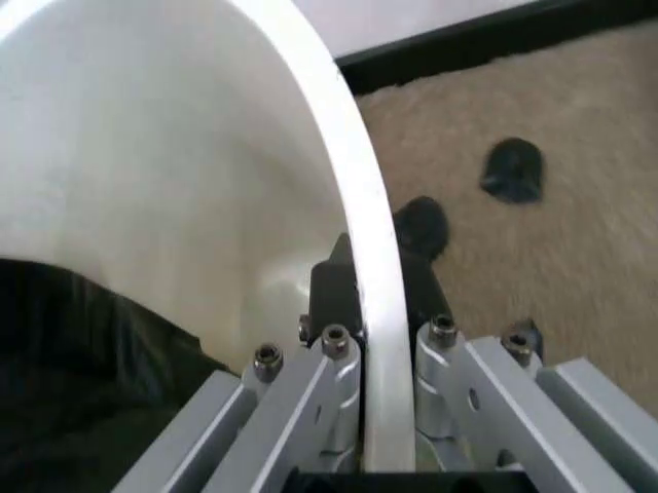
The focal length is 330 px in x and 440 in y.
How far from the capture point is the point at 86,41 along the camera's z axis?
0.155 metres

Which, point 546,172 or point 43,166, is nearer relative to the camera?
point 43,166

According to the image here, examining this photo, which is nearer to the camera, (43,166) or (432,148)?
(43,166)

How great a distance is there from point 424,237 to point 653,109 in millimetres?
249

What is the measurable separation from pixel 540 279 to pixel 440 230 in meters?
0.103

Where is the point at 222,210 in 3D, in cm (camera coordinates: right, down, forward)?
(-6.8, -2.0, 22.1)

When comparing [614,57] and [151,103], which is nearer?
[151,103]

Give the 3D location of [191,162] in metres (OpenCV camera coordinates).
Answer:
(-0.081, -0.039, 0.201)

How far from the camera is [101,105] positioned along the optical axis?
175 millimetres

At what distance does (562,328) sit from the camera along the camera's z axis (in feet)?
1.021

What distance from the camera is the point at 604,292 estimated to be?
0.308 m

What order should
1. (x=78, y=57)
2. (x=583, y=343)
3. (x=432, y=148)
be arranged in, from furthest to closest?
(x=432, y=148), (x=583, y=343), (x=78, y=57)

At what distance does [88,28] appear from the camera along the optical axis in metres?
0.151

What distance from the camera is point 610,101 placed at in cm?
35.1

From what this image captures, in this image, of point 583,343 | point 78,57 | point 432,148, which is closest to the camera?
point 78,57

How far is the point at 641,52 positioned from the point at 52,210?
1.775ft

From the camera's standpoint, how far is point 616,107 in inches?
13.67

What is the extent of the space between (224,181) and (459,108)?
0.311m

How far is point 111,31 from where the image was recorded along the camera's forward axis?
15.3cm

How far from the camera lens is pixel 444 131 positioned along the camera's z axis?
398mm

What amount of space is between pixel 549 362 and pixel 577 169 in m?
0.155

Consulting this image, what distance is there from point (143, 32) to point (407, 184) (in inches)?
11.95

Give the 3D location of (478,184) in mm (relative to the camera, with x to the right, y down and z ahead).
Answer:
(171, -54, 370)
